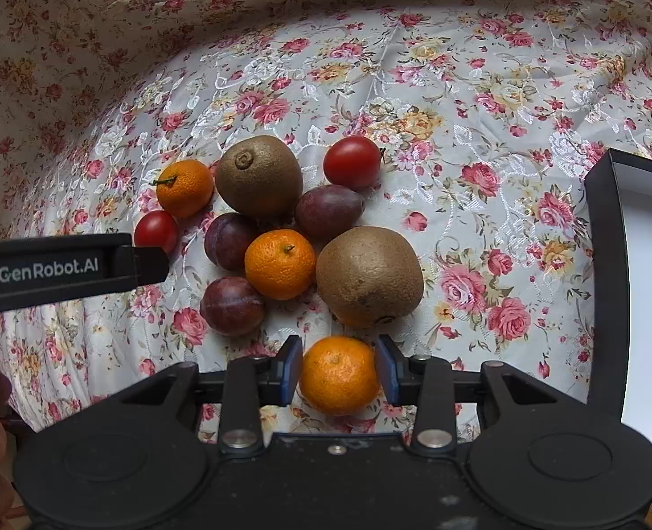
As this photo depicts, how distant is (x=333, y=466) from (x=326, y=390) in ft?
0.358

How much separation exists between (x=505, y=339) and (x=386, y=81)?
0.208 m

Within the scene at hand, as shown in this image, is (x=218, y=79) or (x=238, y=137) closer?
(x=238, y=137)

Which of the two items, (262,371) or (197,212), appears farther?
(197,212)

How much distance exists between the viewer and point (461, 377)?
0.290ft

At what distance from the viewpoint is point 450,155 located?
206 mm

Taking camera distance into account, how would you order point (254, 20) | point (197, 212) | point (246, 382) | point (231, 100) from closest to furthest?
1. point (246, 382)
2. point (197, 212)
3. point (231, 100)
4. point (254, 20)

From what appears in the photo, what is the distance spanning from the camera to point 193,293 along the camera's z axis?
21.6 cm

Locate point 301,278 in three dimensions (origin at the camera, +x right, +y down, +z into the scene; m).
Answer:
(-0.013, 0.008, 0.183)

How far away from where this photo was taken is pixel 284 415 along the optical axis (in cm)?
18.7

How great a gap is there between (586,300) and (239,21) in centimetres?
43.7

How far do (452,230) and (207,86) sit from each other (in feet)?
0.864

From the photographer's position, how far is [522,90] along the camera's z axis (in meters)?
0.208

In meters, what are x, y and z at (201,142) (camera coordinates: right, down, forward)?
(-0.106, -0.102, 0.252)

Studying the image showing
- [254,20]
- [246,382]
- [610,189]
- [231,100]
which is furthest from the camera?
[254,20]

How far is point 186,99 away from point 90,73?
0.693 feet

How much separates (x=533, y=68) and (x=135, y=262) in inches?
12.52

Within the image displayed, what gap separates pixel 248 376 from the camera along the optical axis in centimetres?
8.3

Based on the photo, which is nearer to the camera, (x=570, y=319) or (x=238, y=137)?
(x=570, y=319)

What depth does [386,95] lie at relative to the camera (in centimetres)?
22.9

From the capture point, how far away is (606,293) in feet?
0.477

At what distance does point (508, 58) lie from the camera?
218 millimetres

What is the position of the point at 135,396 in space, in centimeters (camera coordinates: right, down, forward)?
(-4.9, 3.3, 7.0)
